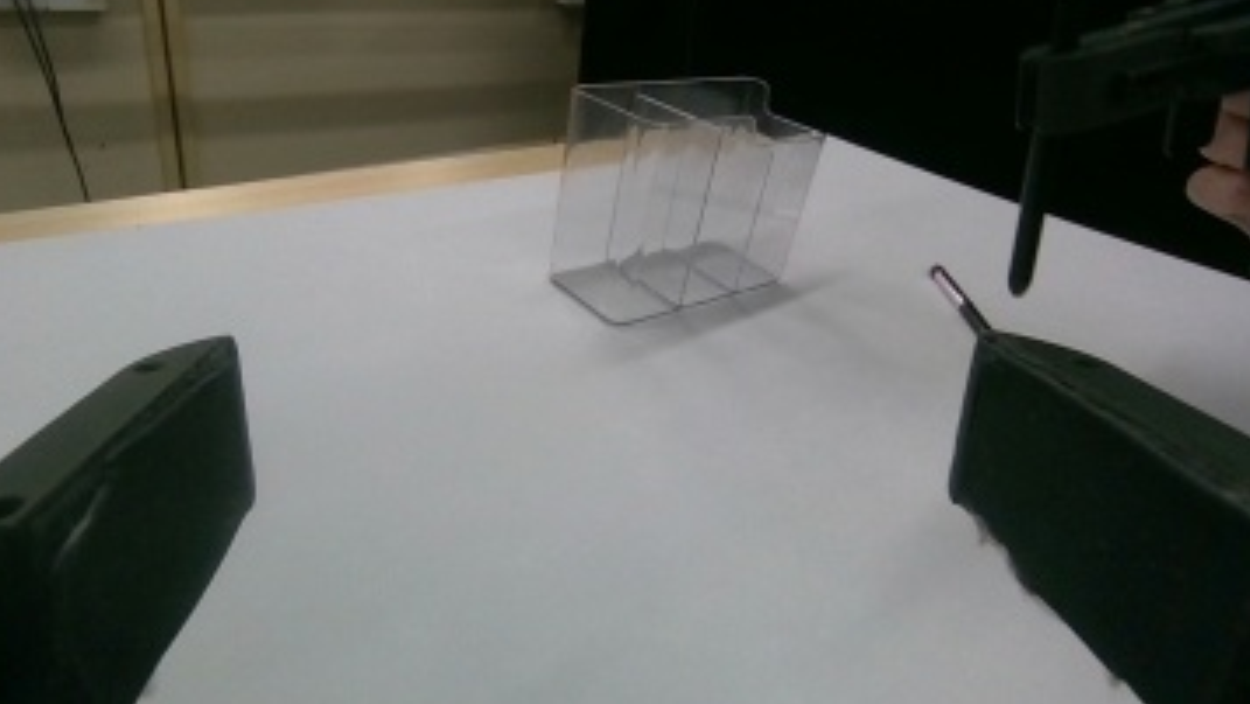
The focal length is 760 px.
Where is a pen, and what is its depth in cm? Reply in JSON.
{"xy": [1031, 229], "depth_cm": 25.2}
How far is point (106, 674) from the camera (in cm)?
6.1
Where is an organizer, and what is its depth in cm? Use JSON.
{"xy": [684, 190], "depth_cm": 34.5}
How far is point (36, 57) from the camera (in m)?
1.213
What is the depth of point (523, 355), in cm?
33.7
